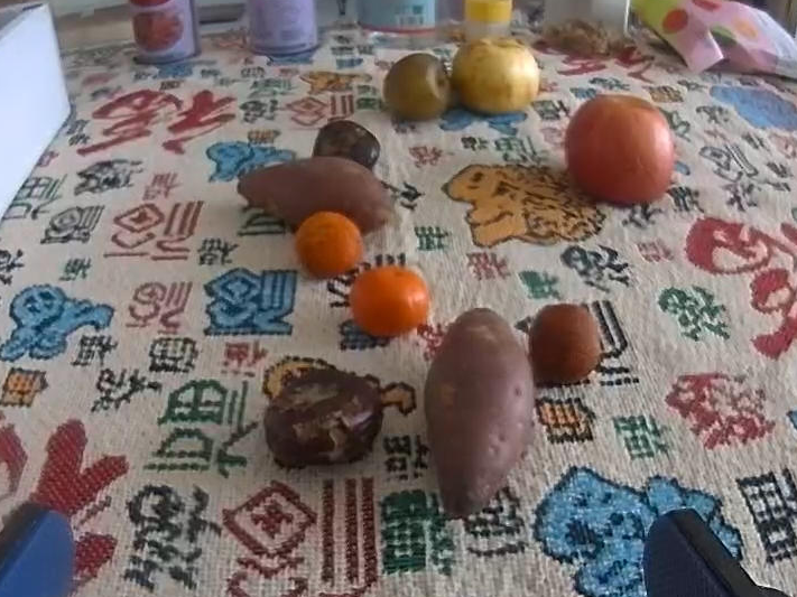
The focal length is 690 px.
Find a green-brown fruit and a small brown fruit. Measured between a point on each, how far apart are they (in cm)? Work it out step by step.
Green-brown fruit: at (417, 87), depth ≈ 44.6 cm
Small brown fruit: at (563, 342), depth ≈ 25.2 cm
Difference in the image plane ≈ 16.6 cm
Depth difference = 44.6 − 25.2 = 19.4 cm
Straight-line distance = √(difference in the image plane² + depth difference²) = √(16.6² + 19.4²) = 25.5 cm
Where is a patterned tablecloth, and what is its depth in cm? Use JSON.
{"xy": [757, 291], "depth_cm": 30.8}
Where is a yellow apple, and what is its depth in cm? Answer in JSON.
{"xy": [496, 73], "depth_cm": 44.4}
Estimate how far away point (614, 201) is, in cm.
36.8
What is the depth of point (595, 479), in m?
0.229
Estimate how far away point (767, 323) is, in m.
0.290
